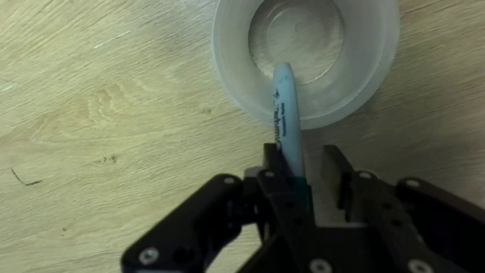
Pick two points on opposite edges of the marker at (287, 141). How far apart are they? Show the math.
Actual span ≈ 1.5 cm
Edge pixels: (275, 143), (301, 139)
Span in the image = √((301 − 275)² + (143 − 139)²) = 26 px
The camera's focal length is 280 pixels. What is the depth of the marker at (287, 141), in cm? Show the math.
Depth = focal length × actual span ÷ span in the image = 280 × 1.5 ÷ 26 = 16.2 cm
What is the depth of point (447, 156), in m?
0.26
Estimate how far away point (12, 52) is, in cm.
27.5
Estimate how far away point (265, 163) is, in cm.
14.9
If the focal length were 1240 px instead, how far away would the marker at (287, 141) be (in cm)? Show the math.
Depth = focal length × actual span ÷ span in the image = 1240 × 1.5 ÷ 26 = 71.5 cm
